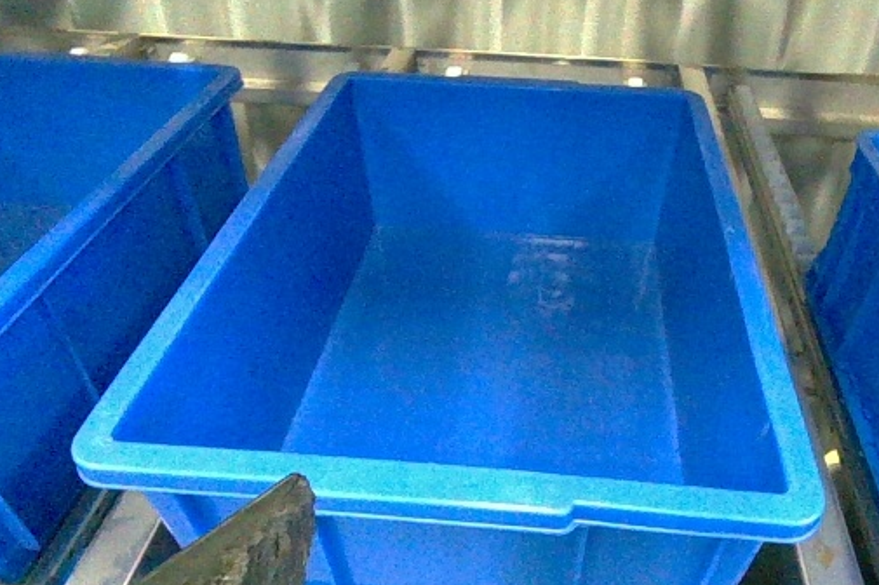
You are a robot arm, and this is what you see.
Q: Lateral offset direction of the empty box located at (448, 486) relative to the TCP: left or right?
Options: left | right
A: left
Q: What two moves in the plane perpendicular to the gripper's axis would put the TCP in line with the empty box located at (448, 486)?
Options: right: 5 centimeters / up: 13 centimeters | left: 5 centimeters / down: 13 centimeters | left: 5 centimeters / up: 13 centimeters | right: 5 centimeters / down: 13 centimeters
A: left: 5 centimeters / down: 13 centimeters
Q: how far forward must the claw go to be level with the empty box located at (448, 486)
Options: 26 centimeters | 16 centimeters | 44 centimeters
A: 16 centimeters
